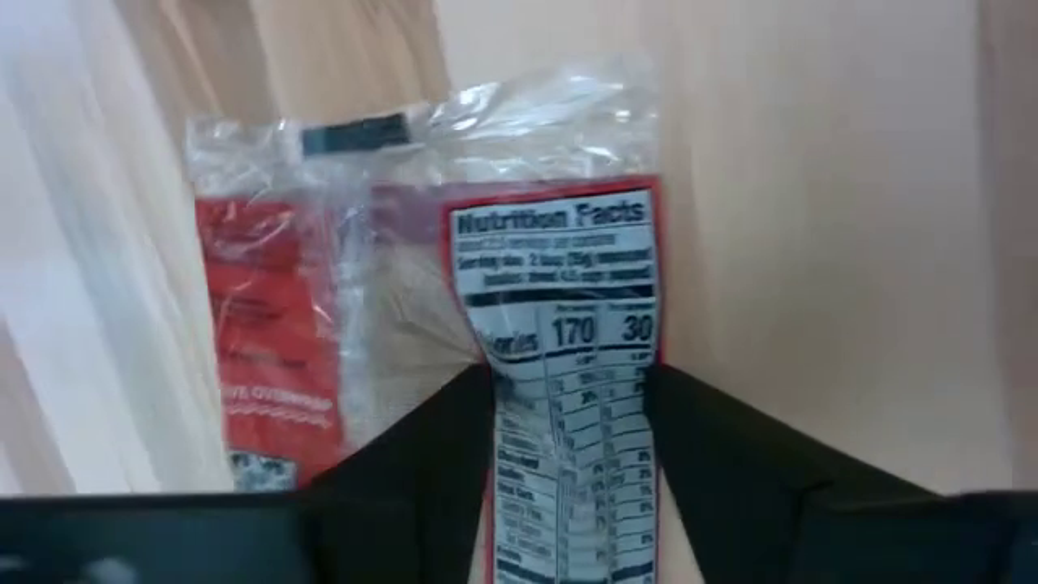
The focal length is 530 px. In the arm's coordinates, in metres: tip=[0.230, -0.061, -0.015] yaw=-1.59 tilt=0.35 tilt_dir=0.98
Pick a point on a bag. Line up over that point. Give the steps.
Bag: pixel (552, 325)
Spot straight below the gripper: (572, 388)
Gap right in the image: about 0.000 m
Gap up in the image: about 0.017 m
Image right, in the arm's axes = (cos(yaw), sin(yaw)) = (cos(-1.59), sin(-1.59)) = (-0.019, -1.000)
Image up, in the arm's axes = (-sin(yaw), cos(yaw)) = (1.000, -0.019)
Move = gap right * image right + gap up * image up = 0.000 * (-0.019, -1.000) + 0.017 * (1.000, -0.019) = (0.017, 0.000) m
Target = tip + move = (0.230, -0.061) + (0.017, 0.000) = (0.247, -0.061) m
Distance to move = sqrt(0.017^2 + 0.000^2) = 0.017 m
Already lined up (within 0.02 m)? 0.017 < 0.02, so yes
